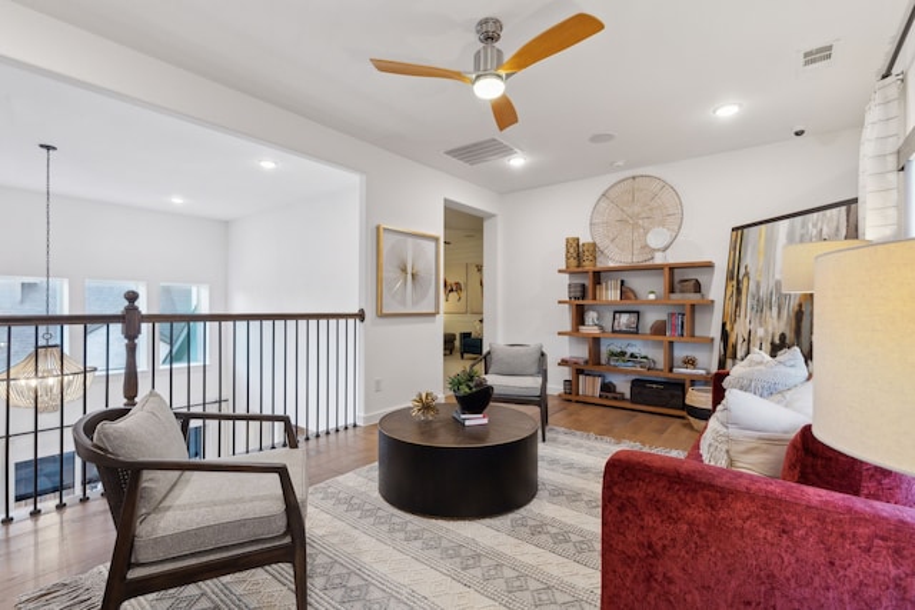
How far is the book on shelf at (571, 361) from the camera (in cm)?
498.8
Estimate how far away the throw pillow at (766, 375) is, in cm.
197.9
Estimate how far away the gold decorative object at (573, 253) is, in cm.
502.7
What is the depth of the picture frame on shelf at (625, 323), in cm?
482.4
